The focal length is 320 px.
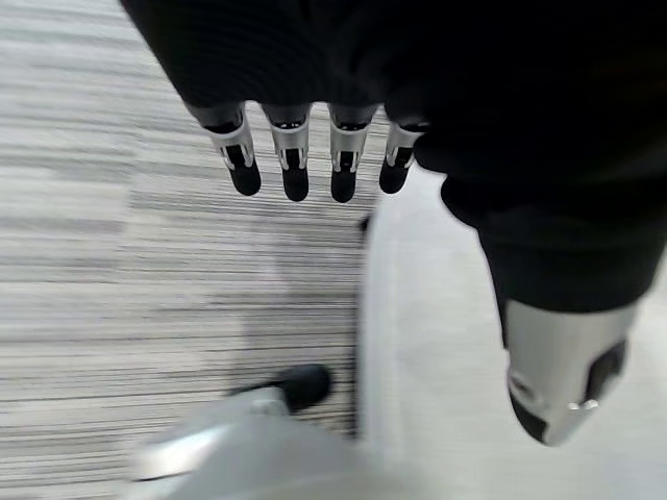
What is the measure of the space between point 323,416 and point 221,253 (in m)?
0.331

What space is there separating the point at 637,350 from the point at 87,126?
32.76 inches

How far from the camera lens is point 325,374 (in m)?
0.563

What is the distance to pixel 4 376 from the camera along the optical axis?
0.464 metres

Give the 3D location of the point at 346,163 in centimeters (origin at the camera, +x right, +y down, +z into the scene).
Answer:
(0.3, -5.7, 17.5)

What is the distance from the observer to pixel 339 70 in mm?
70

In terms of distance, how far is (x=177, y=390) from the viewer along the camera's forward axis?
0.508m

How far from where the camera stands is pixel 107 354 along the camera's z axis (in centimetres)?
50.2

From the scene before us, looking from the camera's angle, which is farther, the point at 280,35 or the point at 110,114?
the point at 110,114

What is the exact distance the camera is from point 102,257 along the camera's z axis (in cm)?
53.9

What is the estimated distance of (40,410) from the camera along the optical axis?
46.3 cm

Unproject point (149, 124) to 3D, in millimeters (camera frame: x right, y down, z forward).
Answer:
(-367, -277, 631)

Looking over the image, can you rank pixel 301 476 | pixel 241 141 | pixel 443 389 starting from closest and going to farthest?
pixel 241 141
pixel 301 476
pixel 443 389

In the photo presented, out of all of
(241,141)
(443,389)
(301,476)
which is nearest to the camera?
(241,141)

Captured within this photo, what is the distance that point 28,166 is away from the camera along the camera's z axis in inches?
22.11

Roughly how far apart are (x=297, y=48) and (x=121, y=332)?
0.578m

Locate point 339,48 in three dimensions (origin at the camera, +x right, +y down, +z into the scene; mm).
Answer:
(0, -41, 61)

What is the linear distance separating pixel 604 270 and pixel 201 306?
1.869 ft

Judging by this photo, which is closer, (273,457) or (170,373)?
(273,457)

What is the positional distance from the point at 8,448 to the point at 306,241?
1.731 ft

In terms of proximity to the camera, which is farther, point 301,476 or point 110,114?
point 110,114

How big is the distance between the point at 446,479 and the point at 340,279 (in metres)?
0.415

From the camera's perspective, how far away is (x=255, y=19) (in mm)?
62
